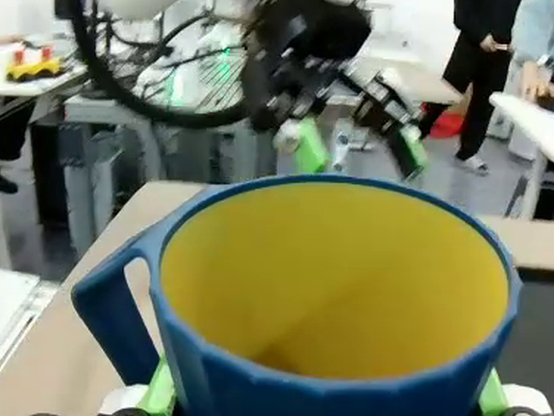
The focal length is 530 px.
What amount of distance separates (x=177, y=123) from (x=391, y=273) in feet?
1.47

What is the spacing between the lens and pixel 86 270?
0.49 metres

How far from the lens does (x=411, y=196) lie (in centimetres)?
12.3

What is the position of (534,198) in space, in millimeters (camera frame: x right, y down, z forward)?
(637, -21, 1213)

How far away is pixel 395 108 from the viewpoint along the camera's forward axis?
0.41 meters

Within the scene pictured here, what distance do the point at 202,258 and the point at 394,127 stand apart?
0.32 metres

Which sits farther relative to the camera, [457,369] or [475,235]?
[475,235]

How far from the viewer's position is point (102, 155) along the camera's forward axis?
1.97 metres

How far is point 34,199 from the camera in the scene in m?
2.55

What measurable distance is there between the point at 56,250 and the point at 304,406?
2.31 meters

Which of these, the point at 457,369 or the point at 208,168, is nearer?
the point at 457,369

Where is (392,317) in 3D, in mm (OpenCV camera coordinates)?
(30, 29, 134)

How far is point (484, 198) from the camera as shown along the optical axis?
2.91 meters

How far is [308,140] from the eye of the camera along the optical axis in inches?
13.56

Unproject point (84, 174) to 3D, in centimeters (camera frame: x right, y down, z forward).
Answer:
(-64.2, -10.6, 169.0)

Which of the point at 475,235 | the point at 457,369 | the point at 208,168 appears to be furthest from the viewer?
the point at 208,168

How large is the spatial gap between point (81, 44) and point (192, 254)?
0.43 metres

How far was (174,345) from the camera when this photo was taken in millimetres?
88

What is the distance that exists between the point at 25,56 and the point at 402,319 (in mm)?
1796

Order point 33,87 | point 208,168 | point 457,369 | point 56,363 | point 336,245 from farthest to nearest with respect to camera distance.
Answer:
point 208,168 > point 33,87 > point 56,363 > point 336,245 > point 457,369

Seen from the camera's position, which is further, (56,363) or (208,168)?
(208,168)

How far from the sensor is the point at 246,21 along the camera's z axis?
0.42 metres

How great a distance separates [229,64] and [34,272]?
1.16 meters
